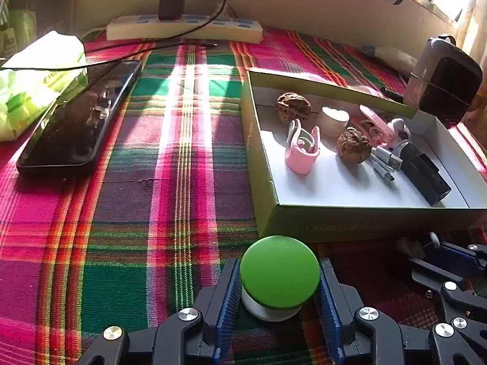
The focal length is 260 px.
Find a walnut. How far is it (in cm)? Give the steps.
Pixel: (292, 105)
Endpoints: (275, 109), (311, 107)
Apparent size = √((311 − 275)² + (109 − 107)²) = 36 px
Physical size ≈ 3.0 cm
Distance = focal length × physical size / apparent size = 260 × 3.0 / 36 = 21.7 cm
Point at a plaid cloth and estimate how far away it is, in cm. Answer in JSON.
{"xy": [77, 244], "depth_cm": 10.9}
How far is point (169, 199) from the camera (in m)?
0.145
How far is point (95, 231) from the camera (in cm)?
11.8
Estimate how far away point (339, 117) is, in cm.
21.6
